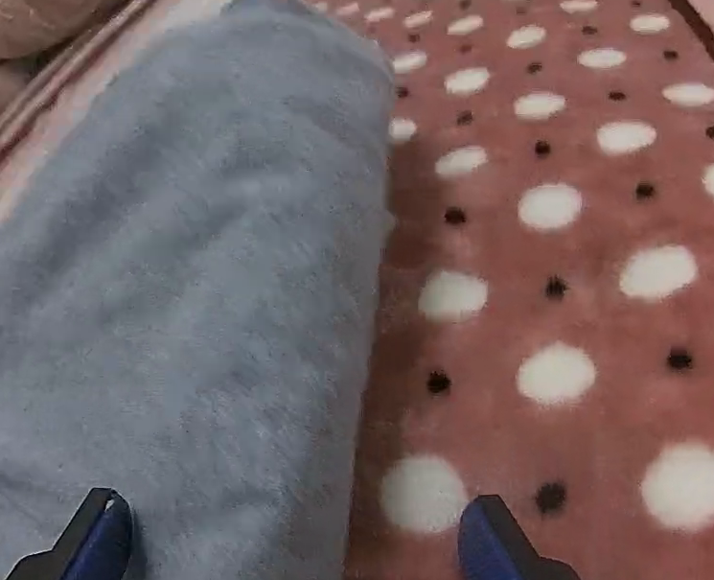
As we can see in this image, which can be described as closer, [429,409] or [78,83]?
[429,409]

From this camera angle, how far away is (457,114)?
0.22m

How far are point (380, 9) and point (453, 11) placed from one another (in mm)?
68

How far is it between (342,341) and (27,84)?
3.201 feet

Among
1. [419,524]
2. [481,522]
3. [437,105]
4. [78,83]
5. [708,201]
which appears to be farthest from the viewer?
[78,83]

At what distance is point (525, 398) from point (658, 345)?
0.114 feet

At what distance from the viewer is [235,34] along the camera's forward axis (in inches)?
5.94

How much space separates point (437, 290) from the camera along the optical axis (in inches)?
6.46

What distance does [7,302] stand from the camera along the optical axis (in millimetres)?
155

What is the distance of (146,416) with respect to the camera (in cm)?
11.9

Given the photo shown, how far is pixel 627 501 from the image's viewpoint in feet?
0.34

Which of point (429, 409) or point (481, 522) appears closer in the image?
point (481, 522)

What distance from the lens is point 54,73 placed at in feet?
2.48

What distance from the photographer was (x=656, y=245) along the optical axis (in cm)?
14.3

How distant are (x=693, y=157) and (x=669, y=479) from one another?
10.4 cm

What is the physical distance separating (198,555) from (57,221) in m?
0.10

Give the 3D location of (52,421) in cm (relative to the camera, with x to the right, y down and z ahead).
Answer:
(-7.8, 3.3, 13.4)

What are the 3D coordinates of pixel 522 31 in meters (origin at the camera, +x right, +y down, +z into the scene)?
(0.080, -0.122, 0.252)

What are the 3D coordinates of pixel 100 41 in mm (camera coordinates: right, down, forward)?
(-353, -364, 731)

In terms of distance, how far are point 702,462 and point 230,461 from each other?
95 millimetres

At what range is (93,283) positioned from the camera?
0.472 feet

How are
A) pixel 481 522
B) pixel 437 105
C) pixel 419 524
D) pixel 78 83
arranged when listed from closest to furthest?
pixel 481 522 < pixel 419 524 < pixel 437 105 < pixel 78 83

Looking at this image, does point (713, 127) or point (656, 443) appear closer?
point (656, 443)
